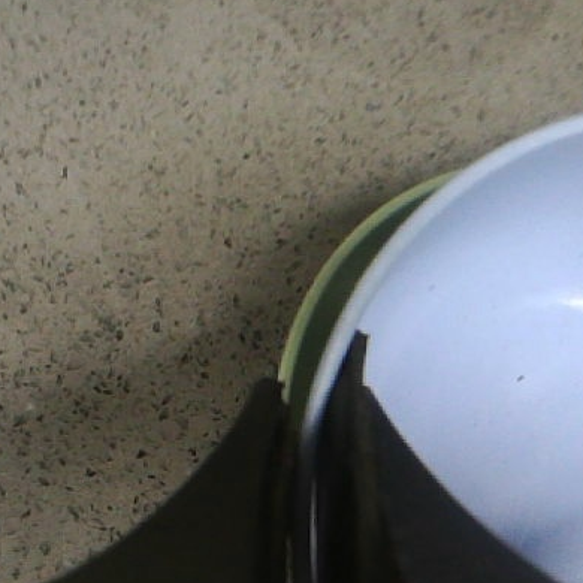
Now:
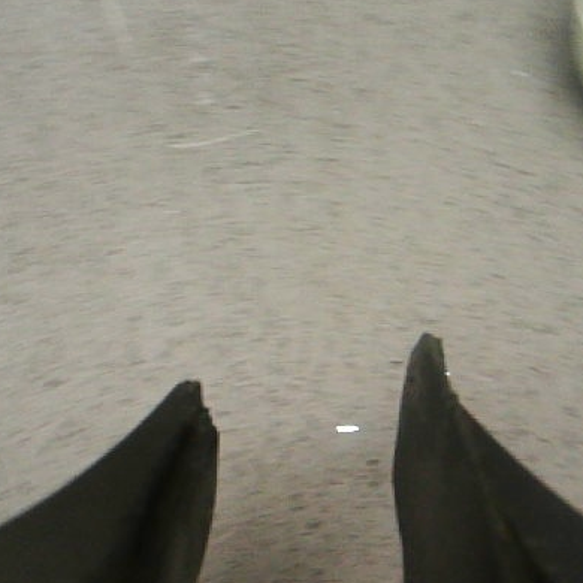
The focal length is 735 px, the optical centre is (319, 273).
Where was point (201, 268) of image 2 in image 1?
out of view
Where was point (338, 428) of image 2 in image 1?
out of view
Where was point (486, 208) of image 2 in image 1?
out of view
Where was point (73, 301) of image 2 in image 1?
out of view
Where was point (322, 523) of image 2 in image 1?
out of view
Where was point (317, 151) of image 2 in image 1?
out of view
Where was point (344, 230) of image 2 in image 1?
out of view
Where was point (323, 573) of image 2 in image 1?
out of view
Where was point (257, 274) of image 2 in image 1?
out of view
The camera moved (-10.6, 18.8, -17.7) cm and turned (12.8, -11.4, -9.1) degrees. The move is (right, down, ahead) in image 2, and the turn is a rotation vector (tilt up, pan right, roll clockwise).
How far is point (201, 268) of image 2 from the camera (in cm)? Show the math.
Match in image 1: out of view, so can't triangulate
Depth ≈ 31.5 cm
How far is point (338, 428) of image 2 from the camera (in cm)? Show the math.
Match in image 1: out of view, so can't triangulate
Depth ≈ 28.5 cm
